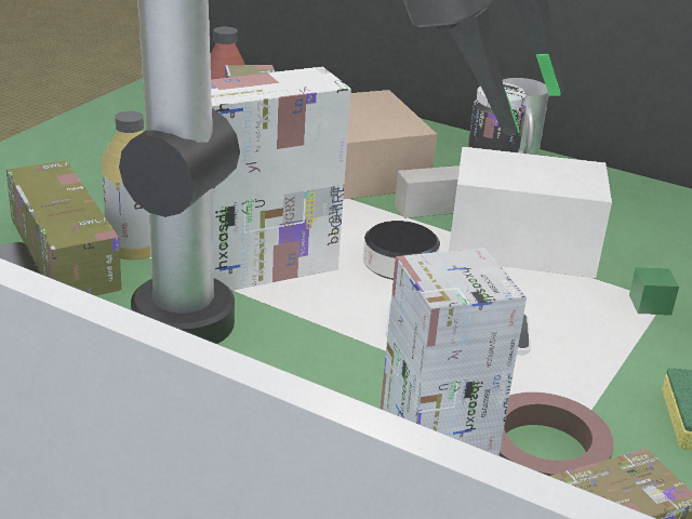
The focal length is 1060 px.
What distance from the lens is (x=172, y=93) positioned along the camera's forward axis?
915 millimetres

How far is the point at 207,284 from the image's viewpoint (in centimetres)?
102.9

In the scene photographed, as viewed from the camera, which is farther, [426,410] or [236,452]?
[426,410]

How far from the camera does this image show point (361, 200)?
52.77 inches

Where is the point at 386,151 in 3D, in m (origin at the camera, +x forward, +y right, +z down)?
(1.326, 0.051, -0.135)

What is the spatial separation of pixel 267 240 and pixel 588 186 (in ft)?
1.195

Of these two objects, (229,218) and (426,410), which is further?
(229,218)

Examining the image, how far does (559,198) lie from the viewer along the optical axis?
116.4cm

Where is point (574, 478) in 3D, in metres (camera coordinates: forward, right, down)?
(0.804, 0.172, 0.165)

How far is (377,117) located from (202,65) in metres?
0.486

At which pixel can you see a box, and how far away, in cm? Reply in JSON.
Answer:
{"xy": [64, 227], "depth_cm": 109.7}

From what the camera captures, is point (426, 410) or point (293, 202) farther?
point (293, 202)

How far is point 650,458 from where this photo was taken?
0.830 m

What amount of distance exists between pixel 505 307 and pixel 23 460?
33.7cm

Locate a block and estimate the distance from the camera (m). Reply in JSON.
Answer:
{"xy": [426, 191], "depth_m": 1.293}

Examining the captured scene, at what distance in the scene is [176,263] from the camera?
1000mm

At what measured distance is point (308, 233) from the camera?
1.142 metres

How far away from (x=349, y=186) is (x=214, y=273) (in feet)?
0.929

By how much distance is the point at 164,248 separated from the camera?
0.995 metres
